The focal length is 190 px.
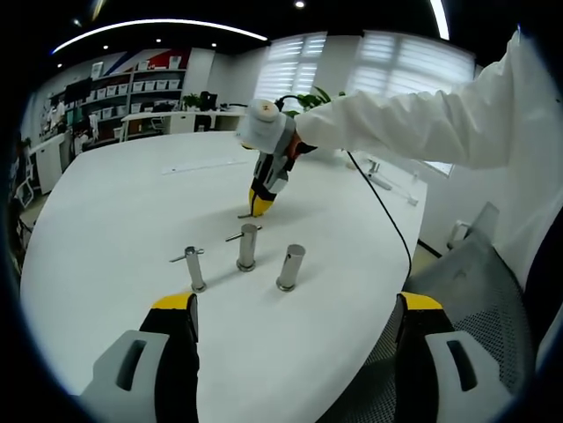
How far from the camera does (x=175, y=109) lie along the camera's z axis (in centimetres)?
266.3

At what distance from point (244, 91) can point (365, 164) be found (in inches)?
160.71

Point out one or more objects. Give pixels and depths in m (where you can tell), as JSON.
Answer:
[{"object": "pins", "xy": [249, 247], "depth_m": 0.219}, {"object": "cable", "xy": [391, 219]}]

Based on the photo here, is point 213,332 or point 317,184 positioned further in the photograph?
point 317,184

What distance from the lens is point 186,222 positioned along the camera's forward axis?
0.286 meters

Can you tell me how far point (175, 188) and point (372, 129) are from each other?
0.416 meters

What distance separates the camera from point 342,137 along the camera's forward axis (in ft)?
0.851

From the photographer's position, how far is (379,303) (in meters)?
0.234

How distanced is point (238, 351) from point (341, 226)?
318mm

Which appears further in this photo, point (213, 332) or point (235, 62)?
point (235, 62)

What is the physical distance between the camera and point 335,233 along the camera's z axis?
36.7 centimetres

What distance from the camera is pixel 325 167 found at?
78.2 cm

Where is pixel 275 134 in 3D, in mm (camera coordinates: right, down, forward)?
(-25, -114, 245)

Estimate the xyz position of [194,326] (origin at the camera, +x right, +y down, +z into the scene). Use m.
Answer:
(-0.055, 0.061, 0.079)

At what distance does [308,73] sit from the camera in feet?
8.262

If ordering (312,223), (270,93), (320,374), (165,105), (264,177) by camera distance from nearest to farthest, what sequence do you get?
(320,374) → (264,177) → (312,223) → (165,105) → (270,93)

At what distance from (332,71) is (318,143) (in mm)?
2895

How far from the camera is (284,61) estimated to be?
2.761 metres
